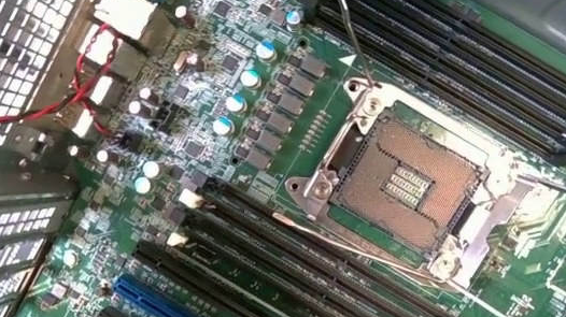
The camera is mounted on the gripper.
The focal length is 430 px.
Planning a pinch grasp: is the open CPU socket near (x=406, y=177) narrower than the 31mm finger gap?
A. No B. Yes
A.
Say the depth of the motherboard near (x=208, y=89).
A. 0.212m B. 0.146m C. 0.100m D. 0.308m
A.
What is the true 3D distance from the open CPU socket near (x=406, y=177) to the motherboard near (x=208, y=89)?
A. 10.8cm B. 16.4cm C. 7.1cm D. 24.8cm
A.
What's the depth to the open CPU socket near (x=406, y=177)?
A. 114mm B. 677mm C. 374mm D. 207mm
D.
